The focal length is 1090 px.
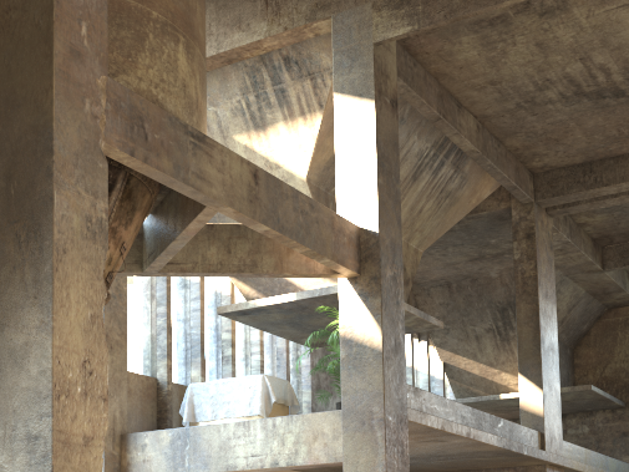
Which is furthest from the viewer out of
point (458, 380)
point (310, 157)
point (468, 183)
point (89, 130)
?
point (458, 380)

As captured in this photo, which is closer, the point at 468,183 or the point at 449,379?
the point at 468,183

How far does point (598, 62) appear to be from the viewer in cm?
1758

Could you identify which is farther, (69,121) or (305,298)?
(305,298)

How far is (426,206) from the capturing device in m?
20.2

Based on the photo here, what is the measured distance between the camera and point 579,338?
97.3 feet

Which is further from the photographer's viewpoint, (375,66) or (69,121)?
(375,66)

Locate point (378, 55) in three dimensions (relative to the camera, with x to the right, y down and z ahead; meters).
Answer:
(0.81, -2.32, 15.45)

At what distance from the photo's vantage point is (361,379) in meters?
14.1

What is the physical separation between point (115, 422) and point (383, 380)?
15.0 feet

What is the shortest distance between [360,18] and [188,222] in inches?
181

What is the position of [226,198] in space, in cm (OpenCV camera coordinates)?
(-94, -39, 1189)

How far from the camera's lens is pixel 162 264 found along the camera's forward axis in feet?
45.1

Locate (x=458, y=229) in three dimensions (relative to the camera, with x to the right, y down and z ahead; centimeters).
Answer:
(290, -8, 2297)

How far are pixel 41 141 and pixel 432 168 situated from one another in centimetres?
1212

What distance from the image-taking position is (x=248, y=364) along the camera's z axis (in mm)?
20236

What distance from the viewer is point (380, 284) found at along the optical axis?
14383mm

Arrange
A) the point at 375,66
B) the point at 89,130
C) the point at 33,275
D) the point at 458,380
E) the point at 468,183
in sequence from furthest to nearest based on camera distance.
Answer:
1. the point at 458,380
2. the point at 468,183
3. the point at 375,66
4. the point at 89,130
5. the point at 33,275

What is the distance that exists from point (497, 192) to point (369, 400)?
29.4ft

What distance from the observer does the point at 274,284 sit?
18.1 m

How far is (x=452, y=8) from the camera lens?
1494cm

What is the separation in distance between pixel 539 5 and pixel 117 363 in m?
7.73

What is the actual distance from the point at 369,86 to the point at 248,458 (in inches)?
206
